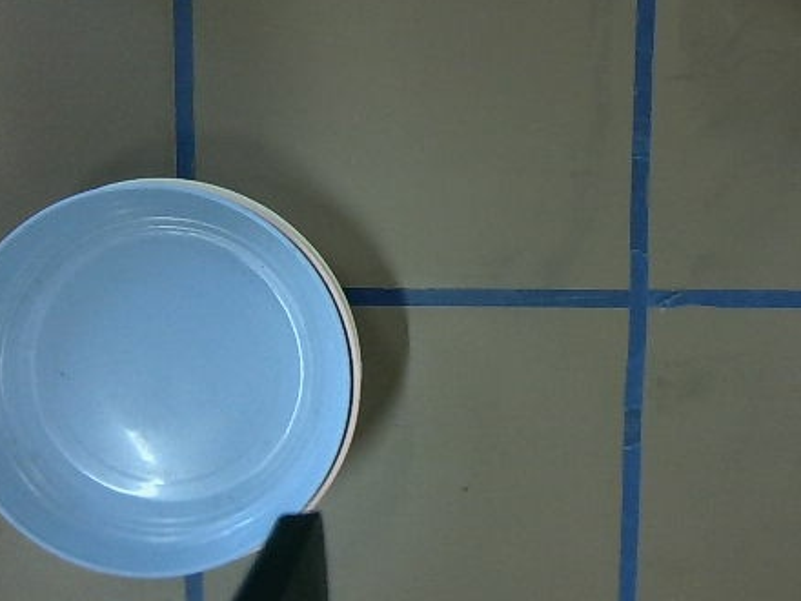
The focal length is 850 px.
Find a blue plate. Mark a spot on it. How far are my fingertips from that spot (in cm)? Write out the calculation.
Where the fingertips would meet: pixel (577, 527), depth: about 16.0 cm
Blue plate: pixel (153, 354), depth: about 46.2 cm
Forward = object depth - fingertip depth = 46.2 - 16.0 = 30.2 cm
Right of the fingertips: about -20.9 cm
Down from the fingertips: about 1.4 cm
Distance = sqrt(forward^2 + right^2 + down^2) = sqrt(30.2^2 + (-20.9)^2 + 1.4^2) = 36.8 cm
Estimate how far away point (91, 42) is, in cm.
44.8
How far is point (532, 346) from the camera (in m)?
0.47
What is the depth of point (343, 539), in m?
0.48
